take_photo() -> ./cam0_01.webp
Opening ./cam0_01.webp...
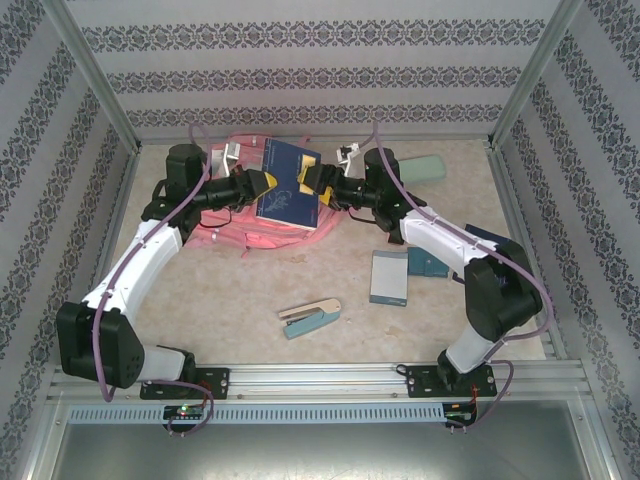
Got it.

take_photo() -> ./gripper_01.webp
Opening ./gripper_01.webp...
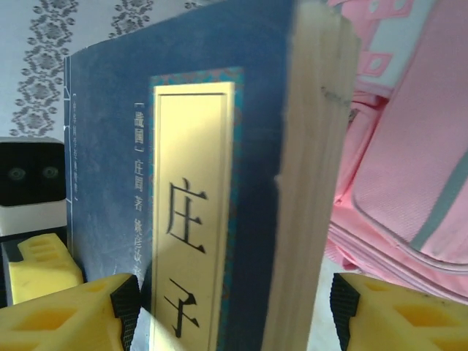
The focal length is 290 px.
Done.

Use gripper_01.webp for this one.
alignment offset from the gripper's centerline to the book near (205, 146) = 8mm to the left and 49mm up
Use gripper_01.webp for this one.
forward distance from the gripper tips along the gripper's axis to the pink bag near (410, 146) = 155mm
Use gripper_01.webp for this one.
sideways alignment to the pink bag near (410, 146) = 146mm to the right
